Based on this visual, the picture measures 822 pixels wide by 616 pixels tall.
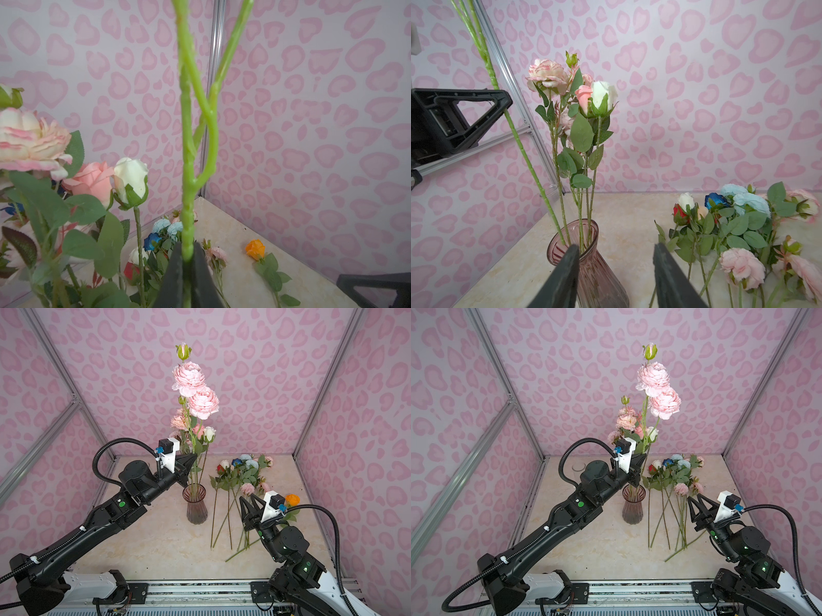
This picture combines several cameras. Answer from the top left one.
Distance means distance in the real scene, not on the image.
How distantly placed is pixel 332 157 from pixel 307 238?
300mm

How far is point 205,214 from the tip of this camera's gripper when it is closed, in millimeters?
730

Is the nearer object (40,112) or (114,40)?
(40,112)

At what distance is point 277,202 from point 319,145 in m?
0.259

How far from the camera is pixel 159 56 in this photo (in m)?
0.564

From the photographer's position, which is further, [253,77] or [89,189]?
[253,77]

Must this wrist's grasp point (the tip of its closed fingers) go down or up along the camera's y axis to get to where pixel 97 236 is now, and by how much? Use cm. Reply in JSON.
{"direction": "down", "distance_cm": 3.1}

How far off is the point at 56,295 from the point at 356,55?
73.4 centimetres

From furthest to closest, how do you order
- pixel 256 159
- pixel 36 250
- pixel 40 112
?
pixel 256 159 → pixel 40 112 → pixel 36 250

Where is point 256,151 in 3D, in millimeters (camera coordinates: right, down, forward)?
(201, -11, 737)

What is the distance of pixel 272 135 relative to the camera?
0.682 meters

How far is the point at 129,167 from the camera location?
0.673 feet

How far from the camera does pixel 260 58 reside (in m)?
0.646

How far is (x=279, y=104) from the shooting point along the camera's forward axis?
64.3 cm

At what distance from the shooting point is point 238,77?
708 mm

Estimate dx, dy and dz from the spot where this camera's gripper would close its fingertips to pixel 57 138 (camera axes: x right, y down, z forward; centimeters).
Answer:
(-10.0, -6.2, 2.4)

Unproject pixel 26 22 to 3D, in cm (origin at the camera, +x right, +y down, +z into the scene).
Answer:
(-37.2, -25.7, 31.7)

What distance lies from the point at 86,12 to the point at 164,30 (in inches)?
9.21

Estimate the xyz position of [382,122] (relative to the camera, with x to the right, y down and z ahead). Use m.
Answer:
(0.454, -0.077, 0.505)

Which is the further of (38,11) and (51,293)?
(38,11)

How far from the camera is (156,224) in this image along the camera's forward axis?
1.978ft

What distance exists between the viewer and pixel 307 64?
569 mm

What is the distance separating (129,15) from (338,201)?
2.700 ft

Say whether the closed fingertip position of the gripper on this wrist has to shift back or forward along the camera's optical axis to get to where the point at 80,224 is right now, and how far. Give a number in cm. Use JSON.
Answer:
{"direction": "forward", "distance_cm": 6.3}

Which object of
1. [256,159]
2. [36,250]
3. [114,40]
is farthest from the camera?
[256,159]

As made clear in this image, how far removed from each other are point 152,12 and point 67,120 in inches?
15.50

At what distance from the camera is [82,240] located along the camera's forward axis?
119mm
